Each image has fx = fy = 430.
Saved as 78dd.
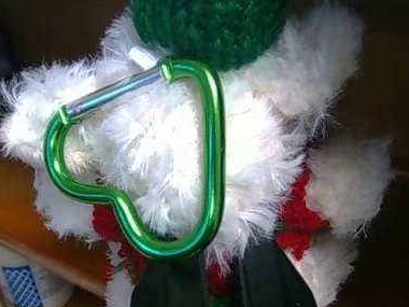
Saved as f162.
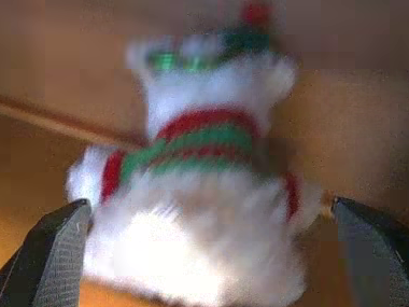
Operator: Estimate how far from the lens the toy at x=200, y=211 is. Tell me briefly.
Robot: Around 144 millimetres.
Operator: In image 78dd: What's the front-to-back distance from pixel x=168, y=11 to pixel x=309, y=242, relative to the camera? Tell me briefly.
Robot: About 29 millimetres further away.
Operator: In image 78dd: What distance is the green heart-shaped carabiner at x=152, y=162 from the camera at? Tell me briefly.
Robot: The camera is 84 millimetres from the green heart-shaped carabiner at x=152, y=162.
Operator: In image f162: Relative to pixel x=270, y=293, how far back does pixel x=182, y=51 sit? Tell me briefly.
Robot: Estimated 43 millimetres.
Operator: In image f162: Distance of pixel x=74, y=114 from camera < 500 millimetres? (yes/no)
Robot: yes
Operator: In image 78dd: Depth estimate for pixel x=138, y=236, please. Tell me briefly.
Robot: That's 79 millimetres.
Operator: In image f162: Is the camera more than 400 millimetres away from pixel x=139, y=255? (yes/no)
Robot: no
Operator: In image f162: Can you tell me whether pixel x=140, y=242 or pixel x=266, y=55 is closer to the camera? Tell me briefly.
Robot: Pixel x=140, y=242.
